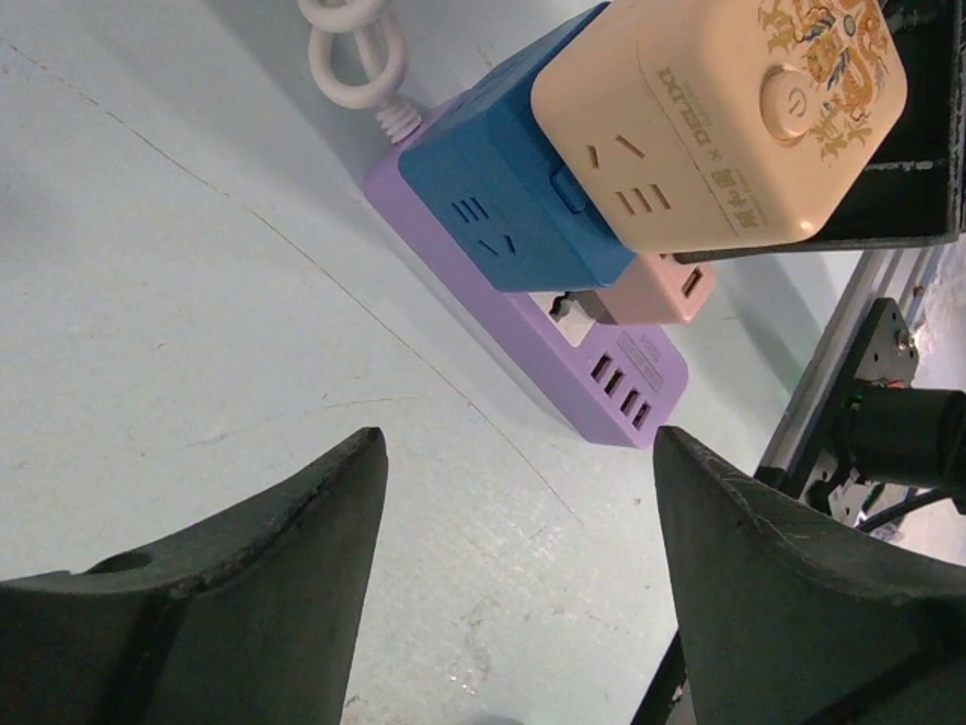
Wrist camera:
To reach the beige cube adapter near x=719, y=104, which is stationary, would the purple power strip move closer to the camera or farther from the camera? Answer: closer
To get the purple power strip to the beige cube adapter, which way does it have to go in the frame: down or up? Answer: up
Is the gripper currently left of the purple power strip? Answer: yep
